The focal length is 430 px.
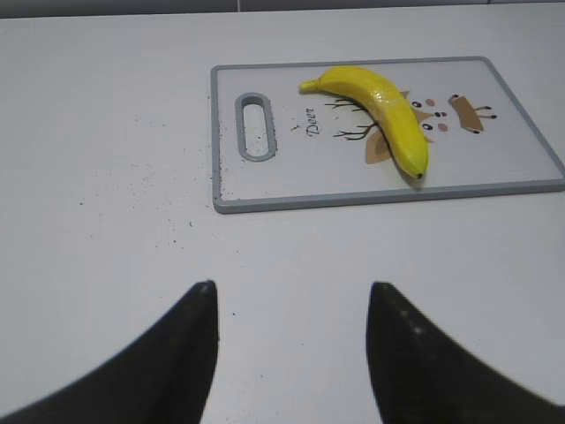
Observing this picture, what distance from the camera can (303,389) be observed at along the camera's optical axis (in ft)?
1.03

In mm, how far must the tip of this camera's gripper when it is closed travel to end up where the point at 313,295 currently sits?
245

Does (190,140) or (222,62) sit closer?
(190,140)

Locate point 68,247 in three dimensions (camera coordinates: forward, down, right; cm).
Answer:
(38.6, 4.3, -19.1)

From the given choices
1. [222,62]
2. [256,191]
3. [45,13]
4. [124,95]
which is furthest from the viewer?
[45,13]

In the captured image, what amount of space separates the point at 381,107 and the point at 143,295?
0.984ft

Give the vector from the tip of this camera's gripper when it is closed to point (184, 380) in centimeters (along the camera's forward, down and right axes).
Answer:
(-3.2, 0.4, -2.2)

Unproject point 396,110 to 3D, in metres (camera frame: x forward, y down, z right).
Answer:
(0.450, -0.092, 0.116)

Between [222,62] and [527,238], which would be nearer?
[527,238]

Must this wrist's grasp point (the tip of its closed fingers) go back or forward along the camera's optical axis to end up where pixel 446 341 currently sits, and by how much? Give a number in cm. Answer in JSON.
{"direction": "back", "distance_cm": 3.3}

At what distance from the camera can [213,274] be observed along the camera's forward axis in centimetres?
37.0

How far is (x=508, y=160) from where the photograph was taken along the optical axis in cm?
45.1

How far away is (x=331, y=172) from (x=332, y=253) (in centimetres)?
9.3

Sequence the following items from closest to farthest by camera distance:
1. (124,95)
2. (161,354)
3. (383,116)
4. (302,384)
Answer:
(161,354) < (302,384) < (383,116) < (124,95)

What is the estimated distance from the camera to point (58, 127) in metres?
0.48

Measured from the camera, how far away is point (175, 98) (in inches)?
20.27

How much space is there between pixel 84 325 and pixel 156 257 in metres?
0.08

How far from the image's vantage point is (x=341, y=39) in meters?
0.60

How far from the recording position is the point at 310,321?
0.34 m

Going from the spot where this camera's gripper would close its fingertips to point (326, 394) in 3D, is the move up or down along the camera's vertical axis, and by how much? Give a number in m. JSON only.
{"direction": "down", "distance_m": 0.107}

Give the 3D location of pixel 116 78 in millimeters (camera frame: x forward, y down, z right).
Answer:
(539, -150, -208)

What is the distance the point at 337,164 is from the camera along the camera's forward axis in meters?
0.44

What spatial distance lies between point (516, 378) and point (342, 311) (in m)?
0.13

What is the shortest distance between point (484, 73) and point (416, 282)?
0.32 metres

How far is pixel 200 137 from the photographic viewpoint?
0.47m

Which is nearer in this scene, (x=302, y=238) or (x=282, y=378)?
(x=282, y=378)
